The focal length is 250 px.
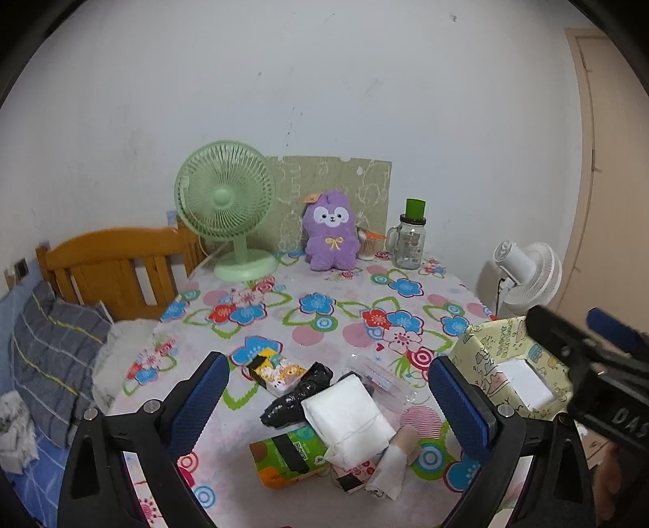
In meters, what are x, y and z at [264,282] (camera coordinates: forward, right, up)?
(0.573, -0.146, 0.003)

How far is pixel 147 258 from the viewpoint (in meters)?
0.660

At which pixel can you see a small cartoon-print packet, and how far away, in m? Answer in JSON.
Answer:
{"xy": [276, 372], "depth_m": 0.310}

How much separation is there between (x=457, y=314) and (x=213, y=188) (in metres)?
0.553

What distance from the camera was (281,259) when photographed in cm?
69.4

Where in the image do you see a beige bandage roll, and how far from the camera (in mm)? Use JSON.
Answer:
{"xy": [408, 441], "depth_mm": 226}

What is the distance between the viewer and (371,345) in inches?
15.50

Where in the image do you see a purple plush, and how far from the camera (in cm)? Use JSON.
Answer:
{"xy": [332, 231], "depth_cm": 61.3}

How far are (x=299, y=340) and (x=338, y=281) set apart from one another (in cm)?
22.3

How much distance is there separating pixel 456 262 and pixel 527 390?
0.635 metres

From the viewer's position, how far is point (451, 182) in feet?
2.267

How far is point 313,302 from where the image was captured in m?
0.503

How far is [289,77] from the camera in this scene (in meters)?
0.502

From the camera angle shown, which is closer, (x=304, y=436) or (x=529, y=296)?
(x=304, y=436)

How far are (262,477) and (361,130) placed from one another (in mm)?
762

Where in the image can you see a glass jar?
(410, 243)

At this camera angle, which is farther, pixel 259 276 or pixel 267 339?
pixel 259 276

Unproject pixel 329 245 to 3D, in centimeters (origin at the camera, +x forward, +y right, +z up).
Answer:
(61.0, 0.5, 9.4)

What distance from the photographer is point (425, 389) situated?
1.019 feet

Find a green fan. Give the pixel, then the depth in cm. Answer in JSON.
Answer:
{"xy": [227, 211], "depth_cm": 45.3}

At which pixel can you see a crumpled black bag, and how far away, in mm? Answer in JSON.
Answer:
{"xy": [298, 394], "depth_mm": 256}

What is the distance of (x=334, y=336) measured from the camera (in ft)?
1.349

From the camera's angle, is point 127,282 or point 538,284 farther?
point 127,282
